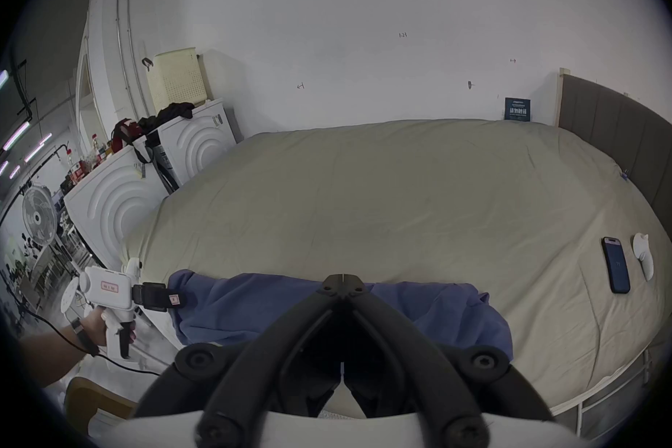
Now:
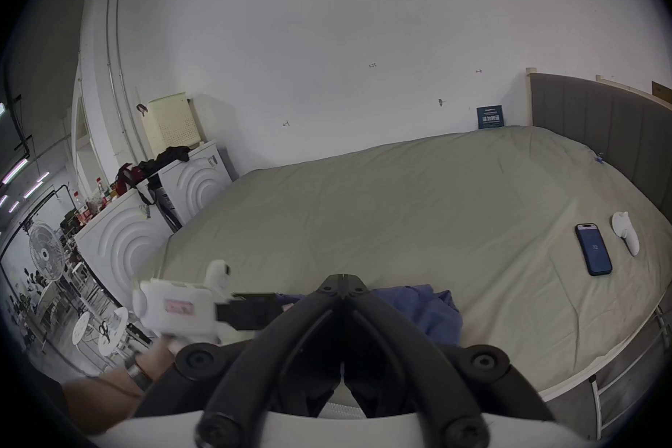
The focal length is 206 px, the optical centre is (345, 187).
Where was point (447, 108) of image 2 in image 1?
[474, 92]
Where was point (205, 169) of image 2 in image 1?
[208, 128]
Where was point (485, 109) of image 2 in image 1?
[514, 100]
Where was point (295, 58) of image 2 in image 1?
[318, 18]
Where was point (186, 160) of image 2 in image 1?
[189, 117]
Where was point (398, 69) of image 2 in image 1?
[430, 44]
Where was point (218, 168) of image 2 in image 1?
[223, 127]
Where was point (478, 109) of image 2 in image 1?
[507, 100]
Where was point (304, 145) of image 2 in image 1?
[317, 111]
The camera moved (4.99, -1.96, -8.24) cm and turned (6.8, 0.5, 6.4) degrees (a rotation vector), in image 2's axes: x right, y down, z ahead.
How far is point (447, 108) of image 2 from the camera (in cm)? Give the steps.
Same point in image 1: (474, 92)
Lens distortion: too large to triangulate
Depth ≈ 104.7 cm
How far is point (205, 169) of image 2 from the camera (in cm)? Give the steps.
Same point in image 1: (208, 128)
Lens distortion: too large to triangulate
Depth ≈ 123.1 cm
